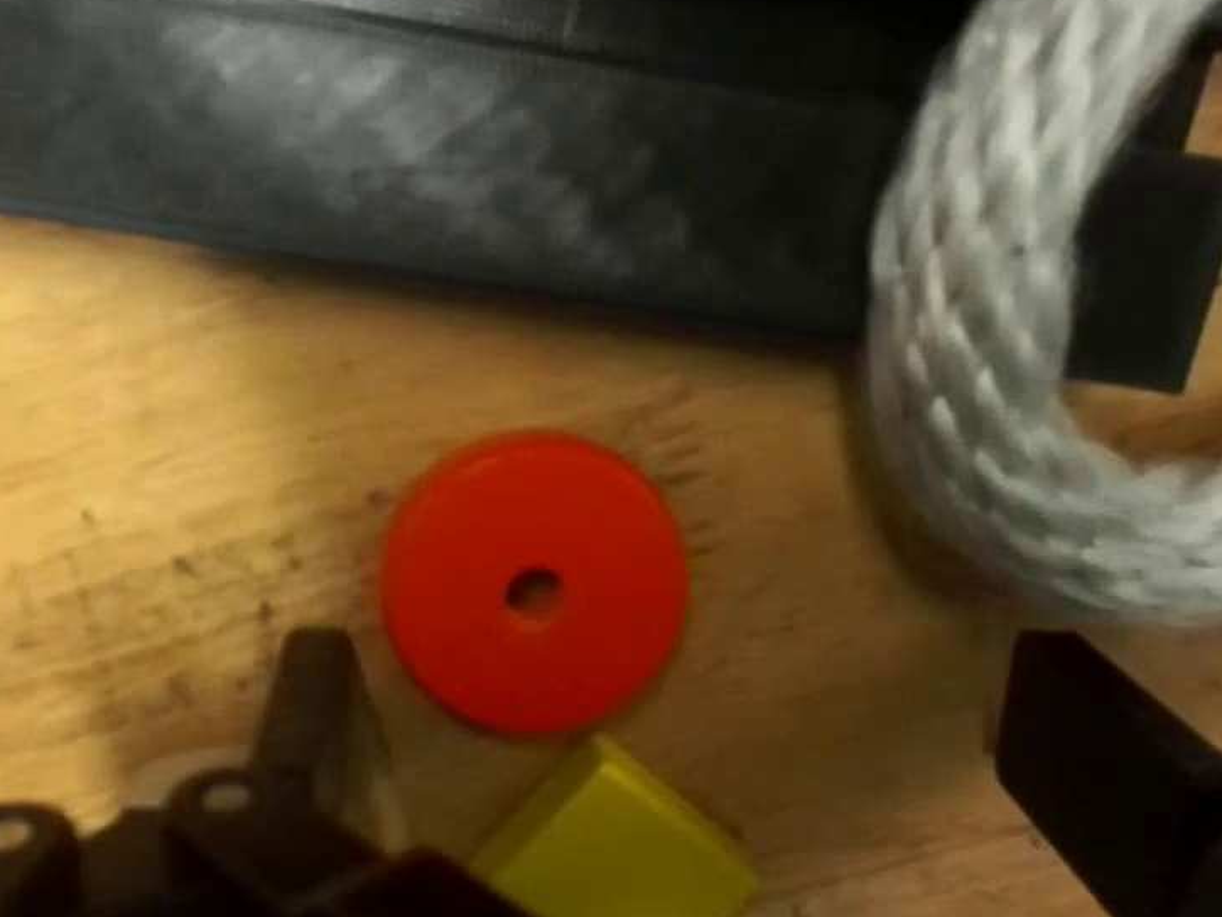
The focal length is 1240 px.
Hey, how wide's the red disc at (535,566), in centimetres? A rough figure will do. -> 4 cm.
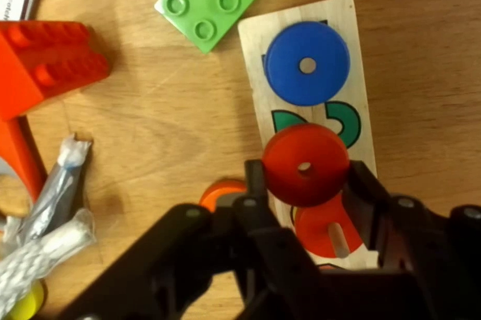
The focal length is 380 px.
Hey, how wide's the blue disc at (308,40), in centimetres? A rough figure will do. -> 4 cm.
